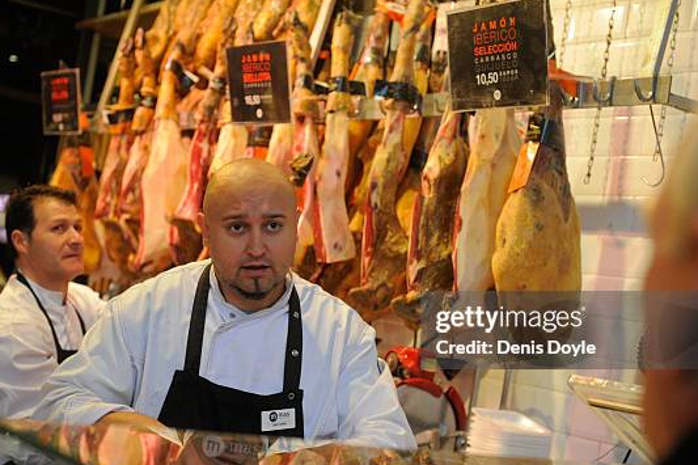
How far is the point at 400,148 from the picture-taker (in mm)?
4285

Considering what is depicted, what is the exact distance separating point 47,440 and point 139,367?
189 cm

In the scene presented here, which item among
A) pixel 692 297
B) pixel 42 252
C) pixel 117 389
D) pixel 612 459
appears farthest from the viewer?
pixel 42 252

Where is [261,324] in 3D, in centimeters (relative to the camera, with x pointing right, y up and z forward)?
(-28, -29, 307)

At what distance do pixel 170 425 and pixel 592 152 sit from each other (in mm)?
2179

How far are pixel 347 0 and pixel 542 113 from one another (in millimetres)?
2143

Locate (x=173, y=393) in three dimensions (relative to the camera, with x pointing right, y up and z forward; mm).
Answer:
(-534, -490, 2958)

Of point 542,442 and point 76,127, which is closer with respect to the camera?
point 542,442

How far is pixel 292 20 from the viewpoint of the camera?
496 cm

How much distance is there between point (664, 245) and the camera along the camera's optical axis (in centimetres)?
68

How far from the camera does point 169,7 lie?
6400 mm

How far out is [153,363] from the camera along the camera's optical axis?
298 cm

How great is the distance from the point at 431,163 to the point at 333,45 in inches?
50.7

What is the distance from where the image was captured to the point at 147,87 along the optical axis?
6.06 meters

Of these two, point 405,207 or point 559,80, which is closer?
point 559,80

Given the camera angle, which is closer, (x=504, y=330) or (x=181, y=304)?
(x=504, y=330)

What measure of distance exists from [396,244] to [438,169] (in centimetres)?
43

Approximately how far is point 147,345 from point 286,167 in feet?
6.05

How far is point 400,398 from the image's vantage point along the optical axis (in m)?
3.75

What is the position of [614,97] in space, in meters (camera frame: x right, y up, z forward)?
(0.95, 0.48, 3.49)

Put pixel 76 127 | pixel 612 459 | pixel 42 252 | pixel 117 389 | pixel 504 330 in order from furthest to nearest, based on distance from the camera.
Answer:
pixel 76 127, pixel 42 252, pixel 612 459, pixel 117 389, pixel 504 330

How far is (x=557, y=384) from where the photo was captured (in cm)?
414

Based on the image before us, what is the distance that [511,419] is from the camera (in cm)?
340
